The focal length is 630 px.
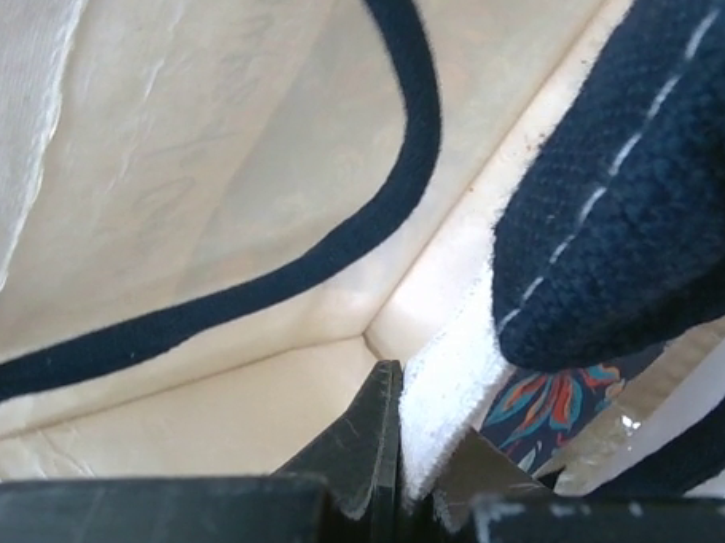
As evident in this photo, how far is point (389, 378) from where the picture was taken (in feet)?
0.413

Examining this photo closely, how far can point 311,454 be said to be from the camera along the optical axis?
0.087 meters

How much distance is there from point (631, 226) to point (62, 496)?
0.052 meters

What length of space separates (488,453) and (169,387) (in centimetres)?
22.6

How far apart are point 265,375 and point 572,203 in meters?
0.270

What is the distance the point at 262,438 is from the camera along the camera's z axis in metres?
0.285

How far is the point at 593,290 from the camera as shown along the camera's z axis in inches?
2.48

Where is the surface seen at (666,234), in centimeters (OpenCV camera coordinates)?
(3.0, -0.4, 5.9)

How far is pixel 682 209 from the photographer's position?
0.058 m

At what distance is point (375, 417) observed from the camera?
0.102 m

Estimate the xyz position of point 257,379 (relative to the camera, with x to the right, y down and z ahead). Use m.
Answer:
(-0.051, 0.053, 0.312)

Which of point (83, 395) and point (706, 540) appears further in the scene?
point (83, 395)

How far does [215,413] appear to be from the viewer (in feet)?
0.933

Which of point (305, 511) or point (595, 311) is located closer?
point (305, 511)

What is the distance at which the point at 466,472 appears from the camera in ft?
0.259

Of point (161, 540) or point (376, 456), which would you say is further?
point (376, 456)

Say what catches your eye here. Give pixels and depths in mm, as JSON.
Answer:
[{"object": "dark strap", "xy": [685, 204], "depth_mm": 58}]

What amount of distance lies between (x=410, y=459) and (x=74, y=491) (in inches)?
2.23
